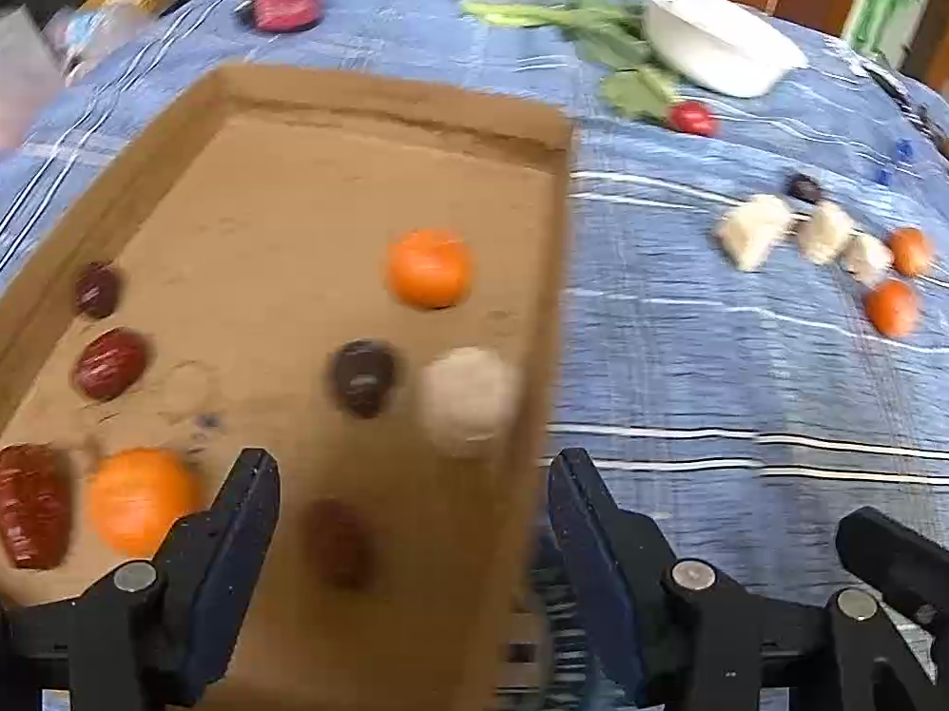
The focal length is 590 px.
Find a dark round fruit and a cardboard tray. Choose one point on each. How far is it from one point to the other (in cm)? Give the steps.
Dark round fruit: pixel (361, 372), depth ≈ 19.8 cm
Cardboard tray: pixel (251, 218), depth ≈ 27.3 cm
Offset across the image ≈ 8.9 cm
Depth offset = 27.3 − 19.8 = 7.5 cm
Total distance = √(offset across the image² + depth offset²) = √(8.9² + 7.5²) = 11.6 cm
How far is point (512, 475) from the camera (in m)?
0.186
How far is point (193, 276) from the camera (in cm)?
24.8
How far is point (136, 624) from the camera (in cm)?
6.3
